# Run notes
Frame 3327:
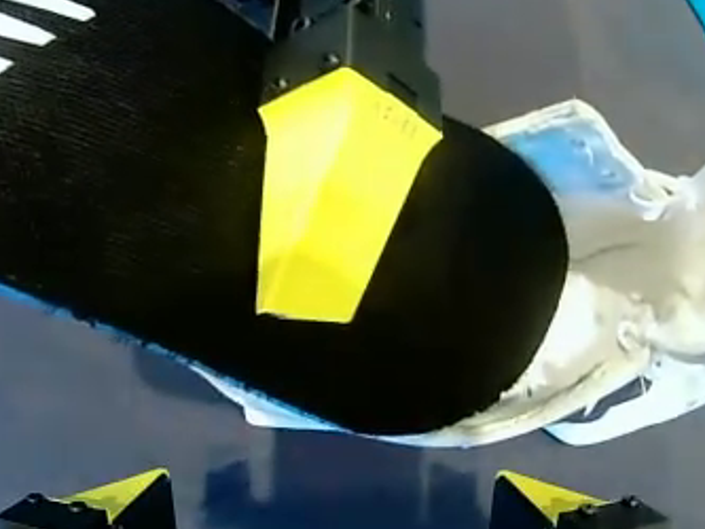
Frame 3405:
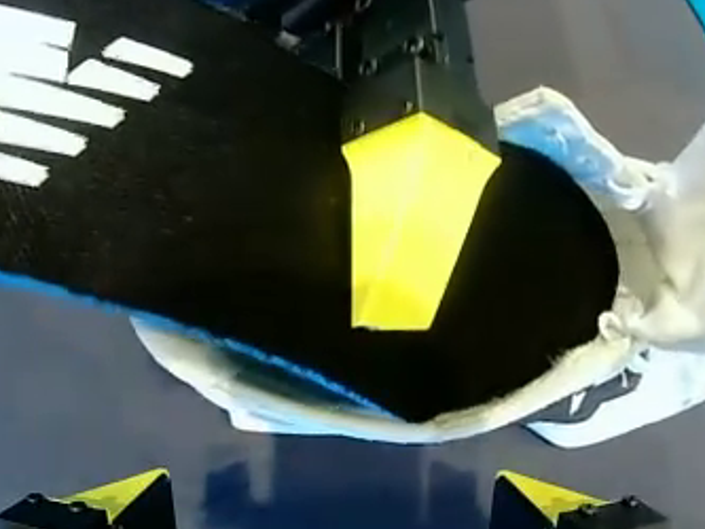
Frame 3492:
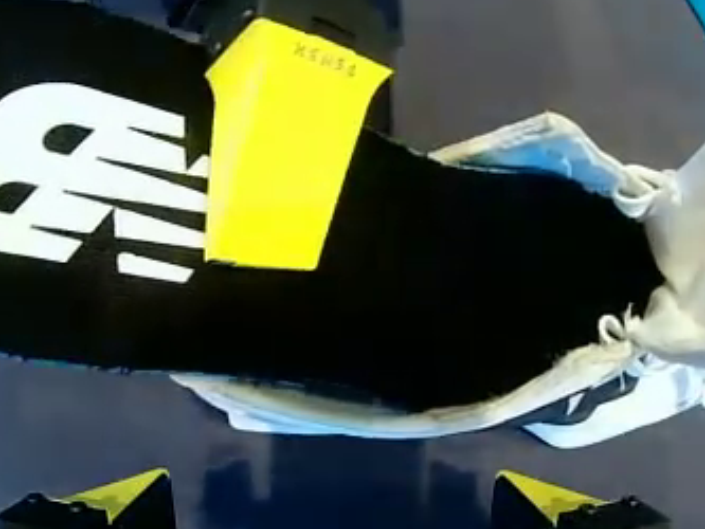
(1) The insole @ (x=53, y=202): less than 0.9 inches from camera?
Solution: No.
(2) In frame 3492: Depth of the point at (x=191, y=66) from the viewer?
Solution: ~2.8 inches.
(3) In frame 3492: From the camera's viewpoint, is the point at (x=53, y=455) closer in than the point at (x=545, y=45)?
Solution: Yes.
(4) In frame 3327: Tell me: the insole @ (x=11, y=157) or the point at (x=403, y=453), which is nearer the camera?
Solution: The insole @ (x=11, y=157).
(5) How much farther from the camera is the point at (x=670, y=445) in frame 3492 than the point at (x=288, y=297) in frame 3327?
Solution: 4.6 inches.
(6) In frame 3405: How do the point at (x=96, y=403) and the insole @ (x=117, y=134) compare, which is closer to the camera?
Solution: The insole @ (x=117, y=134).
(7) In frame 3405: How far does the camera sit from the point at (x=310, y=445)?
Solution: ~7.5 inches.
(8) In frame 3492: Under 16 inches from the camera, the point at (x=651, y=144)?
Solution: Yes.
